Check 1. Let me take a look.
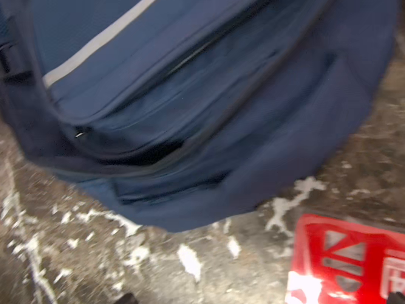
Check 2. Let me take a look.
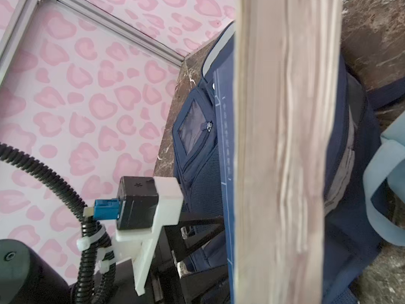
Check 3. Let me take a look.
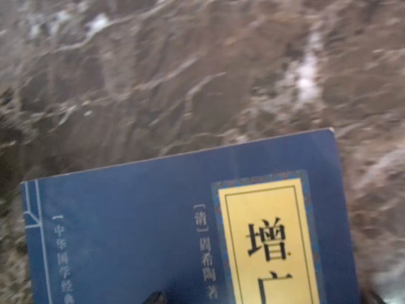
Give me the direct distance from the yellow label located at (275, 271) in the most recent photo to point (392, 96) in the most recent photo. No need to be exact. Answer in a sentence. I'd say 8 centimetres.
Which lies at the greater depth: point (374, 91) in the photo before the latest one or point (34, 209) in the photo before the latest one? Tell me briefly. Point (34, 209) in the photo before the latest one.
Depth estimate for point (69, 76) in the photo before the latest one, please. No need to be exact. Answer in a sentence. Its depth is about 80 centimetres.
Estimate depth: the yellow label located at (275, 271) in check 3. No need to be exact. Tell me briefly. Somewhere near 9 centimetres.
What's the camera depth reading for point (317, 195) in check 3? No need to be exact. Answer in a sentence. It's 8 centimetres away.
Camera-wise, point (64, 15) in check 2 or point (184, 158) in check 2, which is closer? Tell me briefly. Going with point (184, 158) in check 2.
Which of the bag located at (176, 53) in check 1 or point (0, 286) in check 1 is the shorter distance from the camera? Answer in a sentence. The bag located at (176, 53) in check 1 is nearer.
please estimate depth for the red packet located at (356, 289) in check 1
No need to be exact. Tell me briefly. Somewhere near 14 centimetres.
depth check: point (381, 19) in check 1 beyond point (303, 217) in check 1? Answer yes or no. No.
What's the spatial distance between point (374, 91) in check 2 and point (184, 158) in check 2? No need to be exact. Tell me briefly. Somewhere around 35 centimetres.
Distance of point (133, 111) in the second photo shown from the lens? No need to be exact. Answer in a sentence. That's 88 centimetres.
